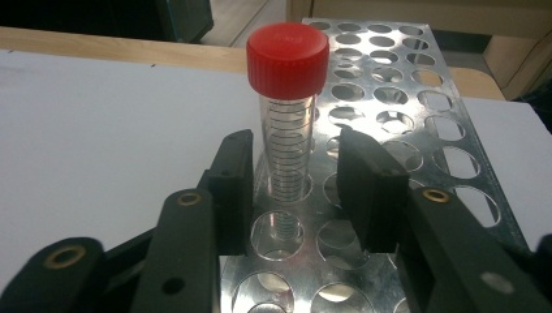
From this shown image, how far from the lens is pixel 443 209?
6.4 centimetres

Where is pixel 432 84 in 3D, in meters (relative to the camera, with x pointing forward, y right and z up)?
(0.172, 0.096, 0.044)

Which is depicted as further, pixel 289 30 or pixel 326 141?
pixel 326 141

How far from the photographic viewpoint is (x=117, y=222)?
18.8 centimetres

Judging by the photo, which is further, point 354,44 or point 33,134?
point 33,134

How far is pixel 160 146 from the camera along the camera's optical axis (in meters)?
0.24

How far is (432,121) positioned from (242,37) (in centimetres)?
202.7

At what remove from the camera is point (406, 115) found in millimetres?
144

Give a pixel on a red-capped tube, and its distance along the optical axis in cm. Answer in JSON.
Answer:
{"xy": [287, 131], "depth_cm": 8.2}

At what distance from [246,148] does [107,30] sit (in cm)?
148.3

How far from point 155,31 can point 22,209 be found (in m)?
1.39

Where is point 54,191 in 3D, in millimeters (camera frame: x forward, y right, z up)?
(206, -162, -25)

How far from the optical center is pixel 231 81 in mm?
306

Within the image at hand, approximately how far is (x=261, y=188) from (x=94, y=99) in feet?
0.87

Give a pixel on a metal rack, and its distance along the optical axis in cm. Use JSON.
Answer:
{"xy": [391, 84], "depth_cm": 16.9}

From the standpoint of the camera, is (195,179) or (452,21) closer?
(195,179)

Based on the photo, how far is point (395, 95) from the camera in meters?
0.16

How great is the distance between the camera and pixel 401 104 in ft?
0.50

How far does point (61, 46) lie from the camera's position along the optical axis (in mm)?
415
